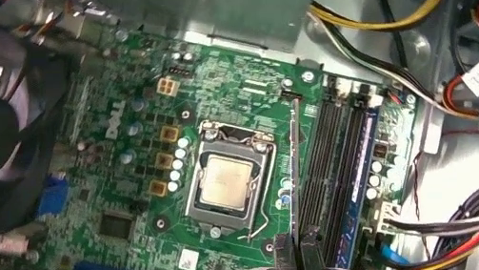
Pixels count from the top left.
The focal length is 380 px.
- Is the CPU socket near (232, 172) more than 9 cm wide?
A) Yes
B) No
- B
- What 3D move in camera directions (left/right, up/down, forward/back) takes the fan near (19, 77) to the position of the CPU socket near (232, 172)?
A) left by 9.6 cm, down by 5.8 cm and forward by 6.8 cm
B) right by 9.6 cm, up by 5.8 cm and forward by 6.8 cm
C) right by 9.6 cm, down by 5.8 cm and forward by 6.8 cm
D) left by 9.6 cm, up by 5.8 cm and forward by 6.8 cm
- C
